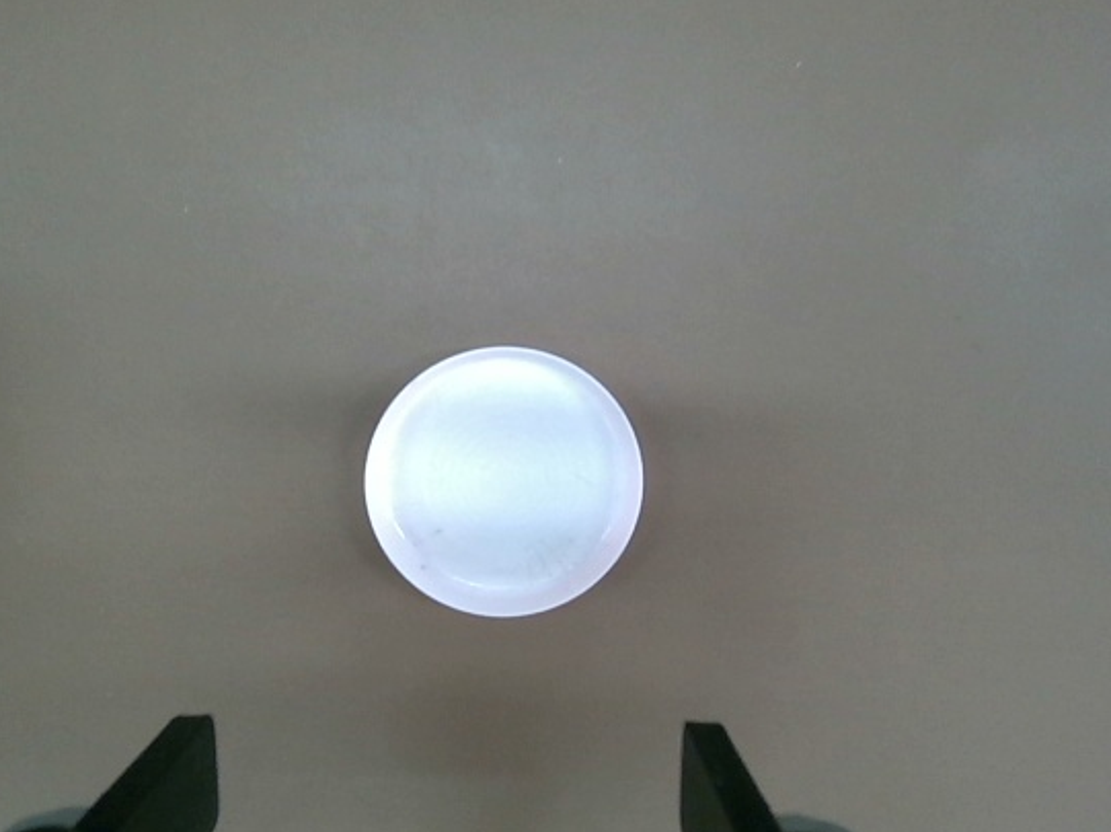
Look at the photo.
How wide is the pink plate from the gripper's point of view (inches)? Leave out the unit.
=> 7.3
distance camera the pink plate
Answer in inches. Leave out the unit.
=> 21.5
